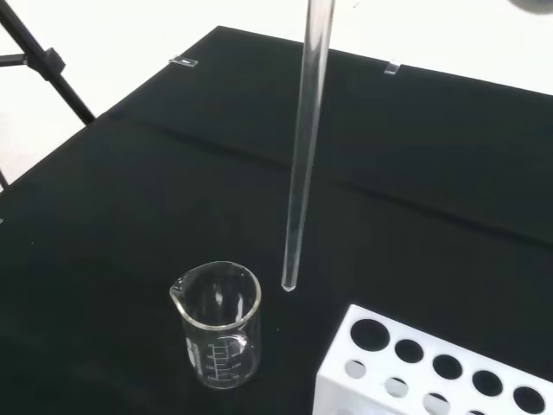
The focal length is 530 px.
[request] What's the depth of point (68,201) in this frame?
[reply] Close to 64.8 cm.
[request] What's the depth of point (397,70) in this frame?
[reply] Close to 90.0 cm.
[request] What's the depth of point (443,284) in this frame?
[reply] Close to 55.7 cm.
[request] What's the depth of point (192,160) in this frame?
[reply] Close to 71.1 cm.
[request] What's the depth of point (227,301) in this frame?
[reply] Close to 46.8 cm.
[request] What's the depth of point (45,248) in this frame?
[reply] Close to 59.0 cm.
